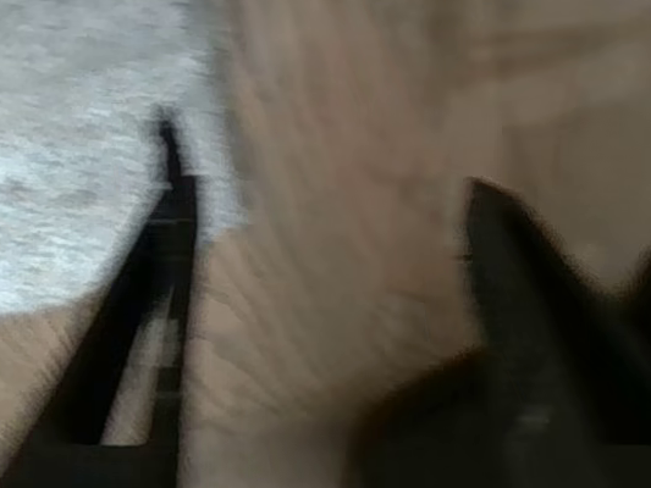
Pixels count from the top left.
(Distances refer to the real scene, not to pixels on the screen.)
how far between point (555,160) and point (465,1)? about 5.0in
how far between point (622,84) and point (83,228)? about 9.2in
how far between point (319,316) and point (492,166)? about 5.6in
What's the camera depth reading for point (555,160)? about 15.1in
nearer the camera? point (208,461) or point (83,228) point (83,228)
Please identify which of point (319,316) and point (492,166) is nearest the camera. point (492,166)
